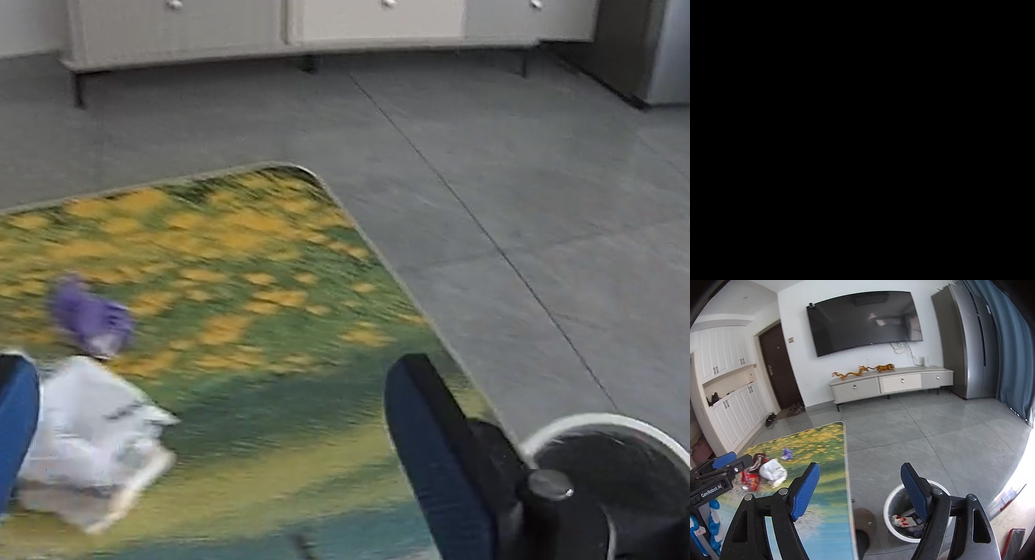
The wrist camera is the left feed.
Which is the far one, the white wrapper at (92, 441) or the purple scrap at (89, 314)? The purple scrap
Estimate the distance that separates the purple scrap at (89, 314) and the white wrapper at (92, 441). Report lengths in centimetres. ~8.9 cm
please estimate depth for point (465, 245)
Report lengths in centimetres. ~125.5 cm
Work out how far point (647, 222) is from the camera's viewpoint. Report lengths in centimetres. ~139.7 cm
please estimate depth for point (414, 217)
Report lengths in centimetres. ~132.0 cm
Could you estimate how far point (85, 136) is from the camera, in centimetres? ~146.8 cm
